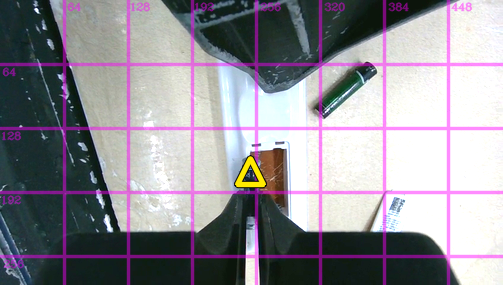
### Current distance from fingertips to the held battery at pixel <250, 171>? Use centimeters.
1.6 cm.

